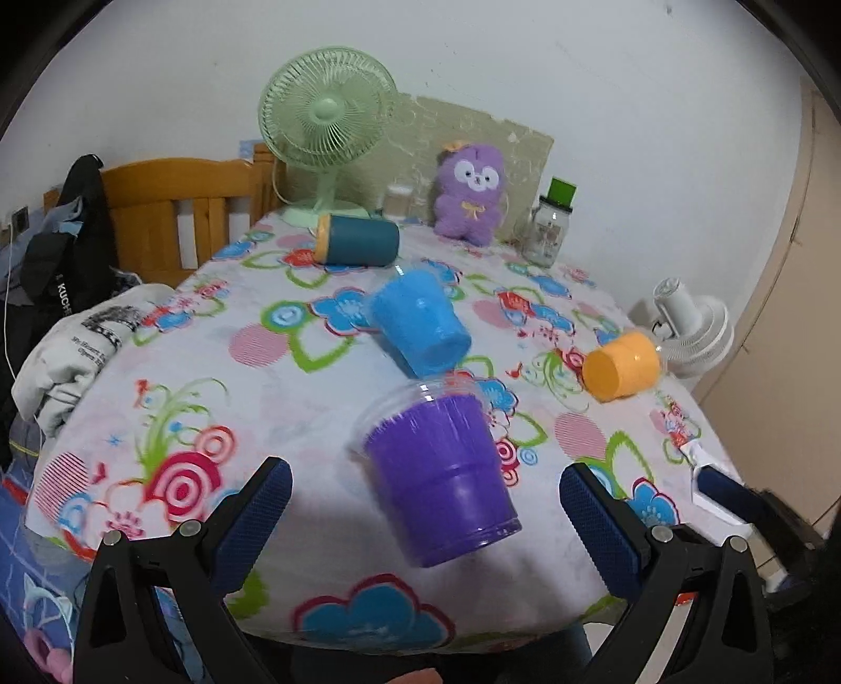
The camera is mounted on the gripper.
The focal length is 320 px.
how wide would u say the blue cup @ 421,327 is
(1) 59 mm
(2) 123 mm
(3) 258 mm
1
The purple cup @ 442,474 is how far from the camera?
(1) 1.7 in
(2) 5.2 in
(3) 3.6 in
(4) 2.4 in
2
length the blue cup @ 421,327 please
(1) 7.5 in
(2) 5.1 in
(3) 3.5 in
3
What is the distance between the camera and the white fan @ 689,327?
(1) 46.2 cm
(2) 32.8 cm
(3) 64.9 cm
3
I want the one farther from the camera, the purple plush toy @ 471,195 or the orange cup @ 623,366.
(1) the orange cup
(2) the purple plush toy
2
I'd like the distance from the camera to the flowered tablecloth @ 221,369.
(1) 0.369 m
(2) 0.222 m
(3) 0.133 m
2
